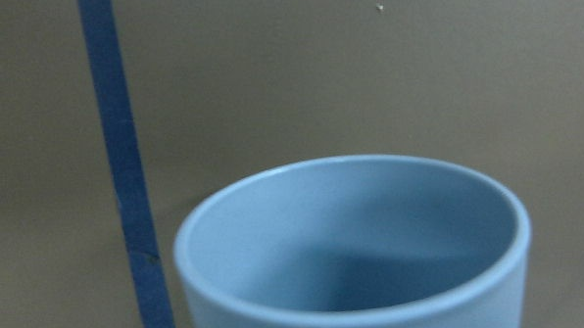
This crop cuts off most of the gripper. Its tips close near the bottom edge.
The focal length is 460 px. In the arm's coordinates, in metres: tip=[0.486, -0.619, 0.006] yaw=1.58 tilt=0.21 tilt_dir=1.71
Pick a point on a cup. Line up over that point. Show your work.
Cup: pixel (354, 273)
Going straight down, the gripper lands at: (344, 313)
Gap right in the picture ≈ 0.003 m
Gap up in the picture ≈ 0.015 m
Picture right, in the arm's axes = (cos(yaw), sin(yaw)) = (cos(1.58), sin(1.58)) = (-0.009, 1.000)
Picture up, in the arm's axes = (-sin(yaw), cos(yaw)) = (-1.000, -0.009)
Move = gap right · picture right + gap up · picture up = 0.003 · (-0.009, 1.000) + 0.015 · (-1.000, -0.009) = (-0.015, 0.003) m
New position = tip + move = (0.486, -0.619) + (-0.015, 0.003) = (0.471, -0.616) m
Distance to move = √((-0.015)² + 0.003²) = 0.015 m
Lined up to begin with (within 0.02 m)? 0.015 < 0.02, so yes
